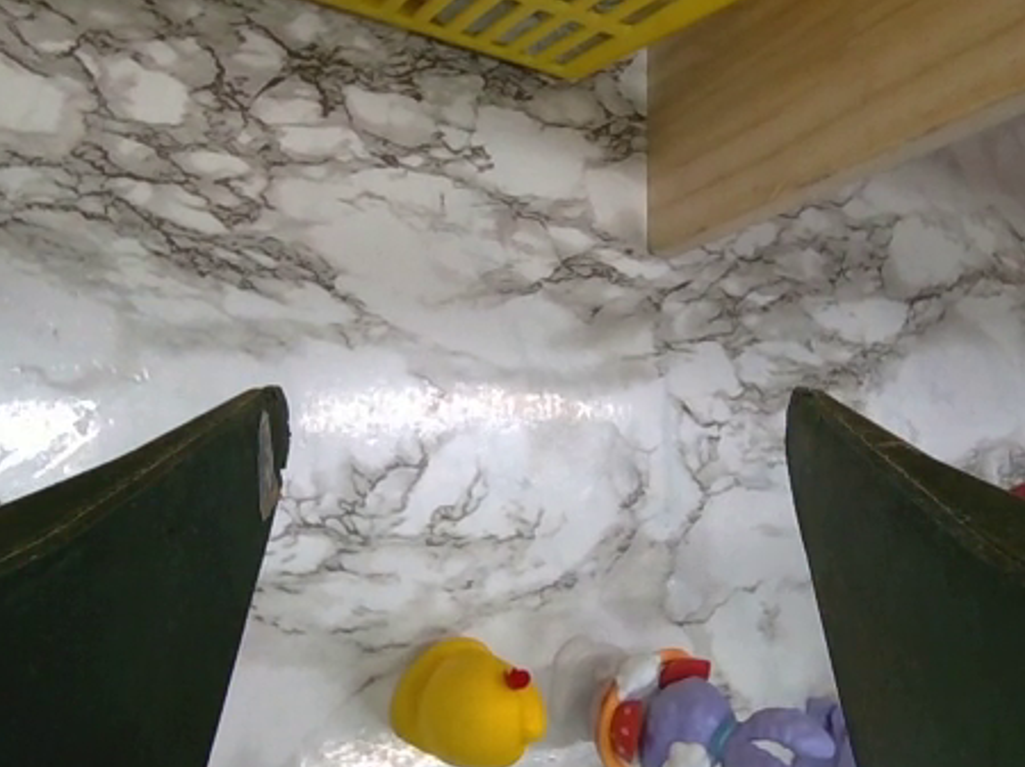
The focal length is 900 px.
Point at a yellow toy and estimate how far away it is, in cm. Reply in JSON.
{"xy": [470, 708], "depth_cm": 28.7}
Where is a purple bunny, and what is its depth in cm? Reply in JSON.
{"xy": [693, 731], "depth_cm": 30.0}
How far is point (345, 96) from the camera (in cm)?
36.5
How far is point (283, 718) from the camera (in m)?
0.304
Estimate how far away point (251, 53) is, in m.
0.349
